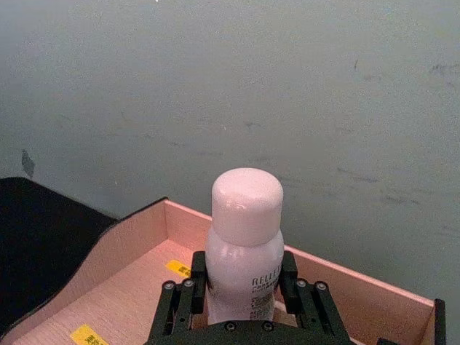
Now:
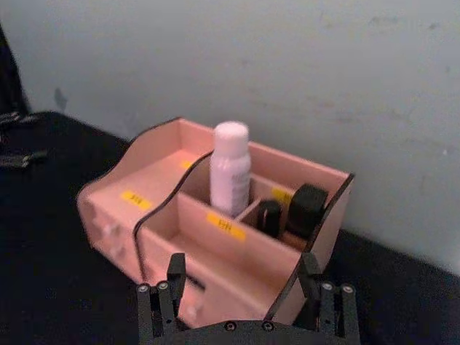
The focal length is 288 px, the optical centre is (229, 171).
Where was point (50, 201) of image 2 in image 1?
out of view
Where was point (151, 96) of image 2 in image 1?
[130, 162]
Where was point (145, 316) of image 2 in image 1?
on the gripper
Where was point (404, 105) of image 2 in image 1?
out of view
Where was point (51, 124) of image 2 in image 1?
[12, 193]
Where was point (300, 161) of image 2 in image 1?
[348, 273]
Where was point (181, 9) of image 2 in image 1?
[165, 61]
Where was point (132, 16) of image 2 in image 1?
[106, 70]
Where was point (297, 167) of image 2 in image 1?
[342, 280]
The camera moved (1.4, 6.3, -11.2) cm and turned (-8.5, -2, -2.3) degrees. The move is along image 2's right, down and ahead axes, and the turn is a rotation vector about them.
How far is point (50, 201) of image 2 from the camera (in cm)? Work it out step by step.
Same point in image 1: out of view, so can't triangulate
Estimated depth ≈ 48.7 cm
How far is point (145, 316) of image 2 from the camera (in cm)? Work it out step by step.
Same point in image 1: it moves with the camera, so can't triangulate
Estimated depth ≈ 12.1 cm
